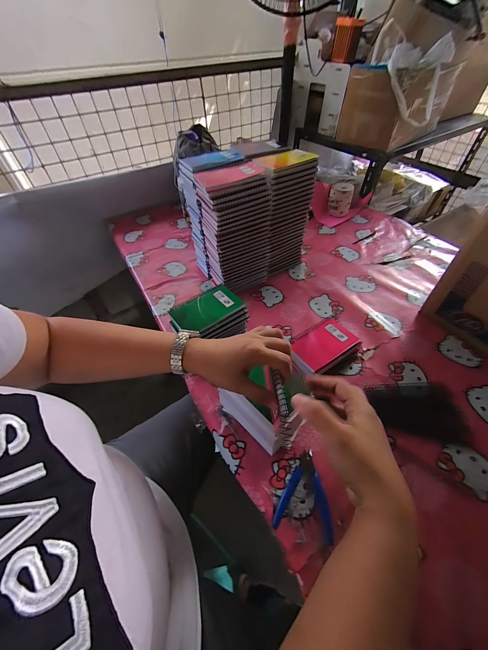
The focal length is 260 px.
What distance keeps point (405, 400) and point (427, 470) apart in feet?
0.386

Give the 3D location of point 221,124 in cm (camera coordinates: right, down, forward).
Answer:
(-9.1, -82.6, 106.0)

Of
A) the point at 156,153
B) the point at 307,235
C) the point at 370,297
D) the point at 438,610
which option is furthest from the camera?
the point at 156,153

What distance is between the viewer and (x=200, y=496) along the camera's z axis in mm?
1040

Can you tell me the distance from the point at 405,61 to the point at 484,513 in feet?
3.782

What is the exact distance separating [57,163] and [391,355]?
1.130 m

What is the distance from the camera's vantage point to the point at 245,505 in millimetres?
1003

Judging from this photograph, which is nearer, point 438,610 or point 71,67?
point 438,610

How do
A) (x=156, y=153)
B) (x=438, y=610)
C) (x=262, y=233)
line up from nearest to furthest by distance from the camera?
(x=438, y=610) < (x=262, y=233) < (x=156, y=153)

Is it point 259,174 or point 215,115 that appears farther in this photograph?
point 215,115

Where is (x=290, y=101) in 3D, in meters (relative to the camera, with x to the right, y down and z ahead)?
(0.212, -1.011, 1.163)

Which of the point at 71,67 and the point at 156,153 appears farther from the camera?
the point at 71,67

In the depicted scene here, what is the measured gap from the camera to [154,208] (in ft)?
3.348

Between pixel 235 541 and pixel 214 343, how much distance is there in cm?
95.5

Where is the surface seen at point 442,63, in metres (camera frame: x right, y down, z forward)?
(0.599, -0.789, 0.776)

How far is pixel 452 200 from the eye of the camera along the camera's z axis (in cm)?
148.6

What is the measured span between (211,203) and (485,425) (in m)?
0.647

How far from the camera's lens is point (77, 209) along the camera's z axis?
0.923 m

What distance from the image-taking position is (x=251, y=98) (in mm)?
1076

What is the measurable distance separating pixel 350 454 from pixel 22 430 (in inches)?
10.74

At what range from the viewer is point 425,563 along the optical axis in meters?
0.343

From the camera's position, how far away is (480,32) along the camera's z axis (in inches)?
28.08

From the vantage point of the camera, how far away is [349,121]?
0.959m
